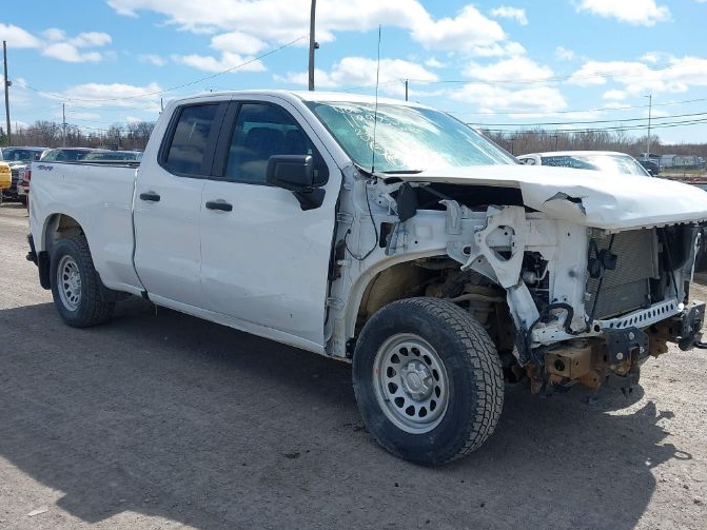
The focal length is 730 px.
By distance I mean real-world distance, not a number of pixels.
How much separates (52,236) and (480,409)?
17.1ft

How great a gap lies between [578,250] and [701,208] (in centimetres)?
120

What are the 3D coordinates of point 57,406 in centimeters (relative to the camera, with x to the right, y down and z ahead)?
(-196, 94, 495)

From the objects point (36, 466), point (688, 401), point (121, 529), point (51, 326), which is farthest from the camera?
point (51, 326)

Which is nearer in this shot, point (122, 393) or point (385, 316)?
point (385, 316)

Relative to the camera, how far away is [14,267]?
10.5 metres

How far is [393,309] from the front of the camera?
162 inches

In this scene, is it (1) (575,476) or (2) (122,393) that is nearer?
(1) (575,476)

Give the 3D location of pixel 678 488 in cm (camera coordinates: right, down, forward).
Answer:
(169, 116, 379)

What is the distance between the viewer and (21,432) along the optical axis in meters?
4.51

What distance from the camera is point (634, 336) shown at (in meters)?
3.77

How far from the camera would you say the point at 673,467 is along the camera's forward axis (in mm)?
4033

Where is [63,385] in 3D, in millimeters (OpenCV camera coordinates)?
(-2086, 863, 5362)

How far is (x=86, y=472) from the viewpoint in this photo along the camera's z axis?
3.97m

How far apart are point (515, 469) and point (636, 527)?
2.43ft

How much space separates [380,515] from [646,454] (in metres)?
1.70

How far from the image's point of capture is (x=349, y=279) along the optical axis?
4381 mm

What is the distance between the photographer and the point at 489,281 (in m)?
4.12

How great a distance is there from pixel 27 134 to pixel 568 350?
75.6m

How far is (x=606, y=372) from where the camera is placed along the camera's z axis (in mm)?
3871

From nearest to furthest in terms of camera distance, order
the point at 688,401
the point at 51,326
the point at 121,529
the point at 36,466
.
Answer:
the point at 121,529 < the point at 36,466 < the point at 688,401 < the point at 51,326

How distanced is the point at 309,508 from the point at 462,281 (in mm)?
1555

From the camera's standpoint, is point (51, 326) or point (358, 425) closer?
point (358, 425)
